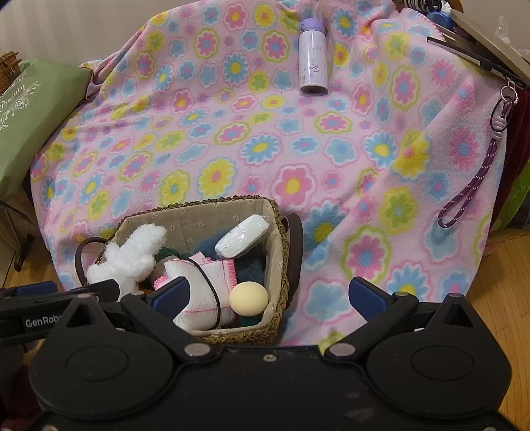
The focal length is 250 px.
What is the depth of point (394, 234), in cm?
28.4
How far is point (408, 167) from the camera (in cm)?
25.2
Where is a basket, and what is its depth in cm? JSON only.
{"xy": [181, 219], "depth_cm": 33.0}
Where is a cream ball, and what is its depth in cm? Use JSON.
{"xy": [249, 297], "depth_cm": 23.3}
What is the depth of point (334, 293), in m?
0.282
